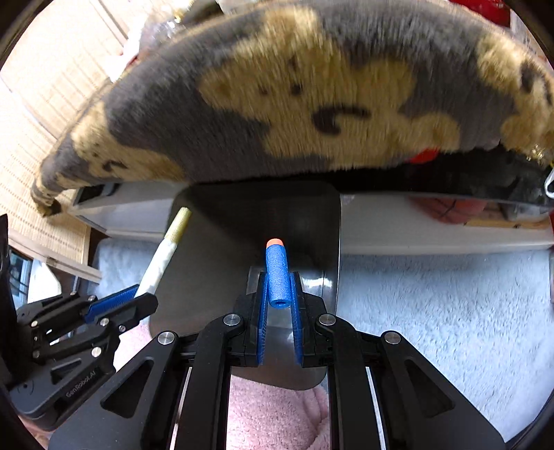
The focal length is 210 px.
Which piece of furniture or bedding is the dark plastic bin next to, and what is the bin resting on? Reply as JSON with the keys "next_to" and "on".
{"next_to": "bed with a patterned blanket", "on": "floor"}
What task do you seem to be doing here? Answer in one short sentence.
I seem to be moving a thin blue object to or from a dark bin.
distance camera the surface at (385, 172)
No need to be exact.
around 186 mm
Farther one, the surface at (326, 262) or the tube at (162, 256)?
the surface at (326, 262)
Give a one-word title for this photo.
Tidying
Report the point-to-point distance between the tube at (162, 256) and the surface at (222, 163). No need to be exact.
around 85 mm
